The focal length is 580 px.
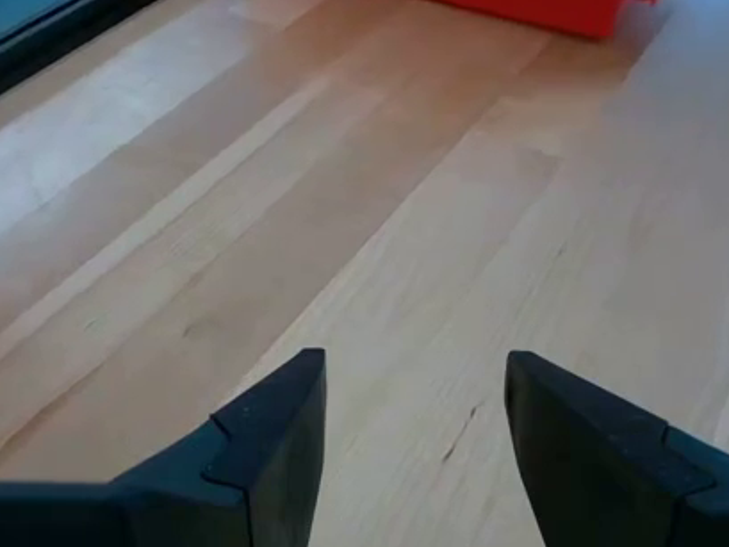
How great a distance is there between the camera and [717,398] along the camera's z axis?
0.642 feet

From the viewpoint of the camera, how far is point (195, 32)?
35.8cm

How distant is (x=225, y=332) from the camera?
220mm

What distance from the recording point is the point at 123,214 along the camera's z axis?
0.862 feet

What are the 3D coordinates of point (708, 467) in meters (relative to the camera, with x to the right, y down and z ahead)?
(0.037, 0.021, 0.063)

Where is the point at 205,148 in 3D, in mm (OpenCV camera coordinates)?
(-80, -63, 289)

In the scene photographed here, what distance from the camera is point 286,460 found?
74 millimetres

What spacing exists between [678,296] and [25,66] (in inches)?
14.45

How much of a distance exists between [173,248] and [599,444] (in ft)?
0.70

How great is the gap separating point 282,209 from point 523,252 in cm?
10.6

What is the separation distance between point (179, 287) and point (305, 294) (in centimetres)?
5.3

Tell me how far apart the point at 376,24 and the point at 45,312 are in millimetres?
250

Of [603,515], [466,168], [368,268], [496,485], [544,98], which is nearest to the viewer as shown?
[603,515]

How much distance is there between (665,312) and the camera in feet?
0.71

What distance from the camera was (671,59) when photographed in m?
0.32

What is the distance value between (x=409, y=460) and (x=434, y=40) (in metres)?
0.25

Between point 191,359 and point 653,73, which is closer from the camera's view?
point 191,359

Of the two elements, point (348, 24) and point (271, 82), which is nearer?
point (271, 82)

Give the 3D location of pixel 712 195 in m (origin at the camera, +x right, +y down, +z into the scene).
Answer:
(0.151, -0.034, 0.254)

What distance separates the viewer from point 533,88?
306 millimetres

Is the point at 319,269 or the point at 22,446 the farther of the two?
the point at 319,269

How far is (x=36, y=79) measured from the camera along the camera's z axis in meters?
0.34

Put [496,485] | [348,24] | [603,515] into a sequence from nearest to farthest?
[603,515] < [496,485] < [348,24]
